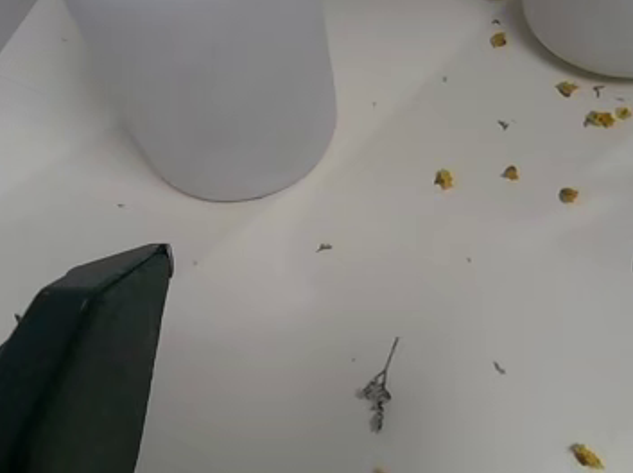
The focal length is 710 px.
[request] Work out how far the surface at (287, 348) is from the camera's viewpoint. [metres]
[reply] About 0.220 m.
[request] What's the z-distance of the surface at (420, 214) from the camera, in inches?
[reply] 9.5 in.
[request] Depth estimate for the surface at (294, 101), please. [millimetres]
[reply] Estimated at 228 mm.
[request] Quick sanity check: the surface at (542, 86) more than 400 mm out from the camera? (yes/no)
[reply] no
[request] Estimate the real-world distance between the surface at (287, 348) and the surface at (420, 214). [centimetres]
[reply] ~6.5 cm
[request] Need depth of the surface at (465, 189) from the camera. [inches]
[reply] Depth: 9.6 in.
